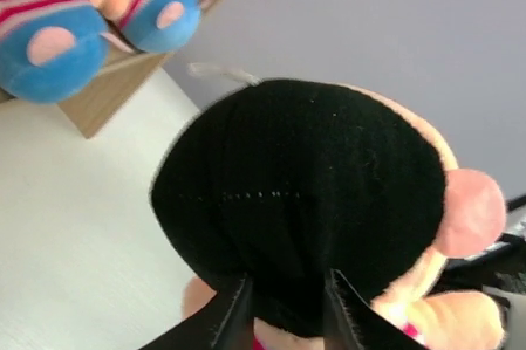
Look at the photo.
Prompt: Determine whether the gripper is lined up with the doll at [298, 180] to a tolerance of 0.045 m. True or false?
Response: True.

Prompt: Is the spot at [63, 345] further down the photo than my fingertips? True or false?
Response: True.

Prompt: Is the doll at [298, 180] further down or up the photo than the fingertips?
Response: Up.

